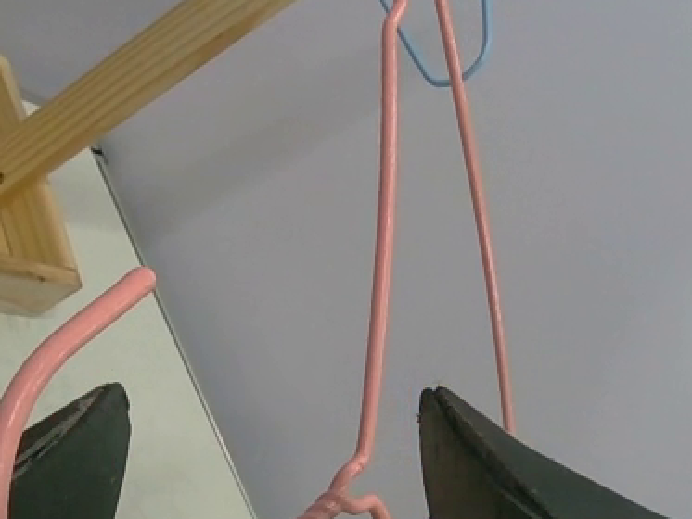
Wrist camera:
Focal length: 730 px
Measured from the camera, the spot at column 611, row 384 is 709mm away.
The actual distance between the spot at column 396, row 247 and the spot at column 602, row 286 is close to 207mm.
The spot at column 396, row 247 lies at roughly 778mm from the camera.
